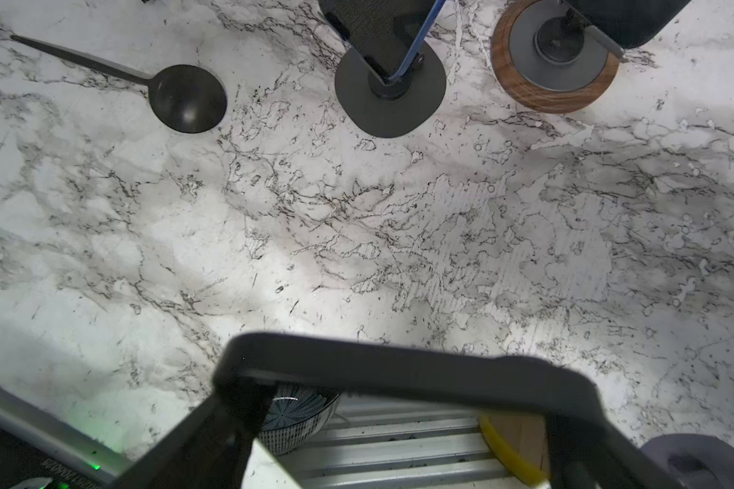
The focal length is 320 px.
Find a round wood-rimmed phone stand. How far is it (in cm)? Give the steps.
Pixel: (550, 82)
Edges: (499, 19), (591, 102)
Apparent size = √((591 − 499)² + (102 − 19)²) = 124 px
True size ≈ 9.2 cm
Distance from the camera = focal length × true size ÷ apparent size = 320 × 9.2 ÷ 124 = 23.7 cm
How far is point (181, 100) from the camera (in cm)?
24.1
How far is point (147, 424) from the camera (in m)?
0.222
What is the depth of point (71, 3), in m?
0.283
